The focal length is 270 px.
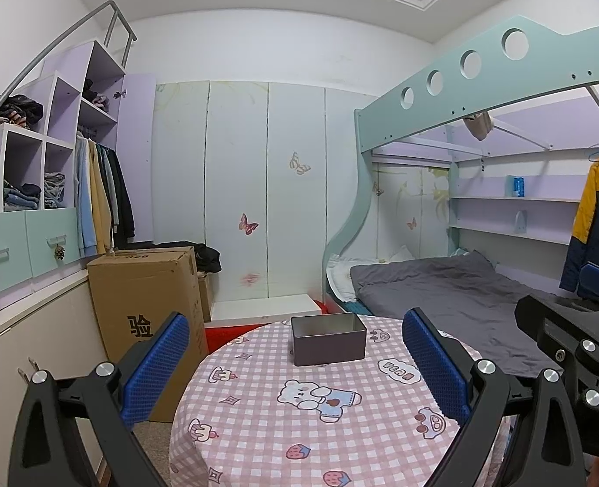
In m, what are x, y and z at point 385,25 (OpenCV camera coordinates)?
(0.767, -1.895, 1.688)

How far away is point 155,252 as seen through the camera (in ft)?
3.450

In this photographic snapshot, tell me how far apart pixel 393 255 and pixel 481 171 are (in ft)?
3.220

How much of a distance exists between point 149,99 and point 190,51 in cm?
47.3

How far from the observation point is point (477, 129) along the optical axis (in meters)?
0.852

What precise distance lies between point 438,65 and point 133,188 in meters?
1.748

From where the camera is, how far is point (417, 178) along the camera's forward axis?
1.896m

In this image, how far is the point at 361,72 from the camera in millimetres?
1729

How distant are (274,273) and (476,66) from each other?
2029mm

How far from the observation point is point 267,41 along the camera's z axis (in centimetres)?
153.4

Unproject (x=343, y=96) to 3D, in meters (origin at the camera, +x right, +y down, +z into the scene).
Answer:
(0.315, -1.043, 1.700)

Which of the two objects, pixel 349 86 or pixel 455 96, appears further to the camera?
pixel 349 86

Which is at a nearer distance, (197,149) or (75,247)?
(75,247)

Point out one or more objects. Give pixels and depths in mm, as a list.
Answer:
- table (277, 438): 295 mm

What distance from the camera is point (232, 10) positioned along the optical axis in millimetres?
1425

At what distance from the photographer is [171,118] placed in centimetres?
145.7

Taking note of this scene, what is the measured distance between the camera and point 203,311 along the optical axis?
52.71 inches

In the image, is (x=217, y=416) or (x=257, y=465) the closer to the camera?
(x=257, y=465)
